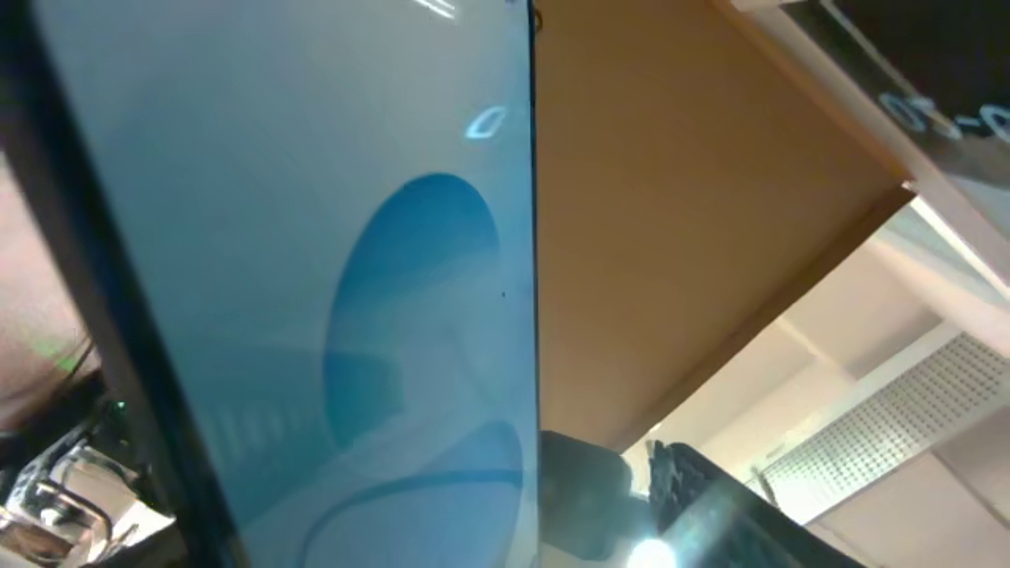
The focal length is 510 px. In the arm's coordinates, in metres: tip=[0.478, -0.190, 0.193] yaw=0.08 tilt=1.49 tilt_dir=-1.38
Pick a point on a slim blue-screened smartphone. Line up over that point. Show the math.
Slim blue-screened smartphone: at (272, 149)
Going straight down, the gripper lands at: (386, 395)
Gap right in the picture ≈ 0.031 m, after correcting for the viewing angle (in raw pixels, the point is left of the landing spot)
Gap up in the picture ≈ 0.017 m
Picture right, in the arm's axes = (cos(yaw), sin(yaw)) = (cos(0.08), sin(0.08)) = (0.997, 0.080)
Picture up, in the arm's axes = (-sin(yaw), cos(yaw)) = (-0.080, 0.997)
Move = gap right × picture right + gap up × picture up = 0.031 × (0.997, 0.080) + 0.017 × (-0.080, 0.997) = (0.030, 0.019) m
New position = tip + move = (0.478, -0.190) + (0.030, 0.019) = (0.508, -0.171) m
Length of the move = √(0.030² + 0.019²) = 0.036 m
Already lined up (within 0.02 m)? 0.036 ≥ 0.02, so no
